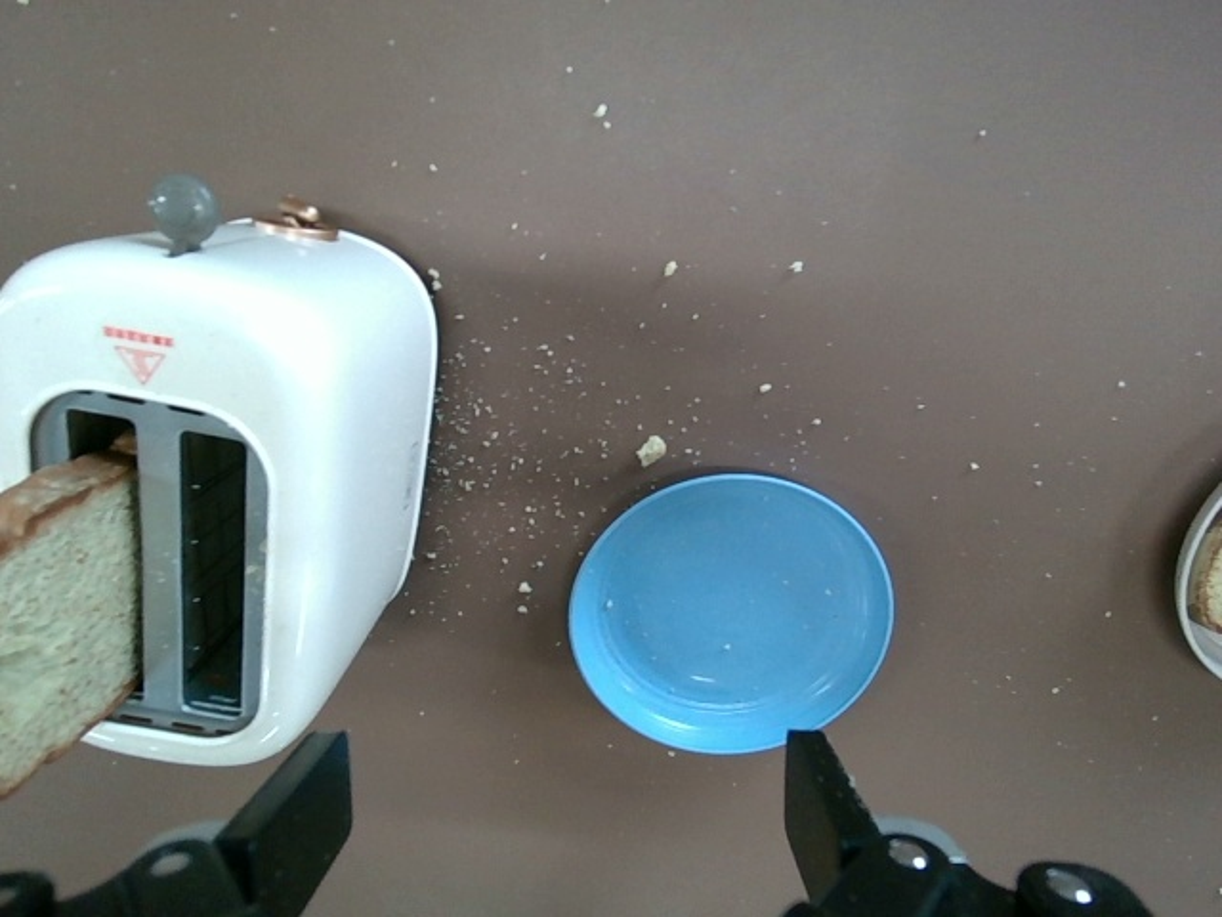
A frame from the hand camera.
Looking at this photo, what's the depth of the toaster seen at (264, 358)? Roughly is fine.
~261mm
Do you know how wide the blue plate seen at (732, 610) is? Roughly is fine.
~197mm
